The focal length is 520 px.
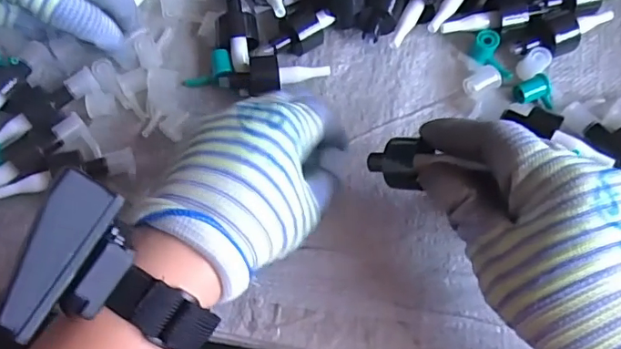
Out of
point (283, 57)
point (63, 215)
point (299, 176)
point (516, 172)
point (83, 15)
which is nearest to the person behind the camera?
point (63, 215)

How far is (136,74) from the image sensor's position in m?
0.367

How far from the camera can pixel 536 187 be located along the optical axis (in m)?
0.243

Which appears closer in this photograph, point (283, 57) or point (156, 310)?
point (156, 310)

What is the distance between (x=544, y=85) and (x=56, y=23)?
32.5cm

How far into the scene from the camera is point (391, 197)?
354 millimetres

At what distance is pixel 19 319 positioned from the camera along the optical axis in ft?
0.636

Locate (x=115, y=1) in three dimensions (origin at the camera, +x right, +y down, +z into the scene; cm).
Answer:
(-12.8, -11.4, 33.5)

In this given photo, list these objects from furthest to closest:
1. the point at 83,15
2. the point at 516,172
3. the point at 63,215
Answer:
1. the point at 83,15
2. the point at 516,172
3. the point at 63,215

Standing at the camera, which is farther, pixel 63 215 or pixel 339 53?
pixel 339 53

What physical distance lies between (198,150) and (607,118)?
0.893 ft

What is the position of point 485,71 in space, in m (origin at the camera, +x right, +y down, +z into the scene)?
(0.123, -0.072, 0.379)

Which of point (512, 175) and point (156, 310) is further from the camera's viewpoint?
point (512, 175)

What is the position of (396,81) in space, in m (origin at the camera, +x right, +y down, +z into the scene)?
(0.062, -0.067, 0.384)

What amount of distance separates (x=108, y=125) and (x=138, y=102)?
2.7 cm

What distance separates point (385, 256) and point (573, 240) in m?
0.129

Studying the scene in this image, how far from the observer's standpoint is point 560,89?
1.264 feet

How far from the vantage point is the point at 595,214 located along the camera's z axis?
0.229m

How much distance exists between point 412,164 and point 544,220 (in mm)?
79

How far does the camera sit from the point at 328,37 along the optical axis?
1.290 feet

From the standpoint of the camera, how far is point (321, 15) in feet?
1.225

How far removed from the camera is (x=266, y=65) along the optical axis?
357mm

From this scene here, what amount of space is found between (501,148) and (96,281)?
0.635 ft
